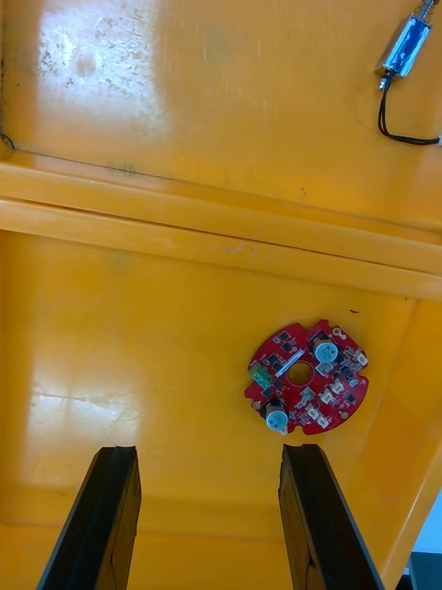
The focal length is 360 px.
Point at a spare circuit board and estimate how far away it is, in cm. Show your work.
Pixel: (322, 387)
Edges: (264, 419), (351, 338)
Span in pixels = √((351 - 264)² + (419 - 338)²) = 119 px
Physical span ≈ 8.9 cm
Depth = focal length × physical span / span in pixels = 360 × 8.9 / 119 = 26.9 cm
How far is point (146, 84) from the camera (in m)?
0.217
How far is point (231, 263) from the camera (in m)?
0.187
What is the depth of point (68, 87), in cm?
21.4
